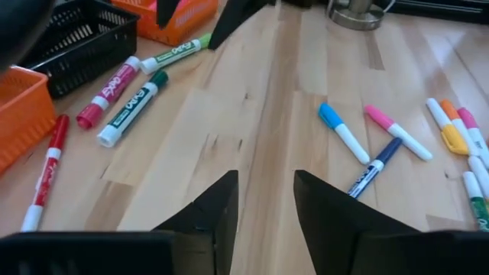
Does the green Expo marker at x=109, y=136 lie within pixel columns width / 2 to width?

No

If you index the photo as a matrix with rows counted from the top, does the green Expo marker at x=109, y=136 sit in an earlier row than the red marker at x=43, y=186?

Yes

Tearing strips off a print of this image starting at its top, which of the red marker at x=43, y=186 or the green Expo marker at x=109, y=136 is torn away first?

The green Expo marker

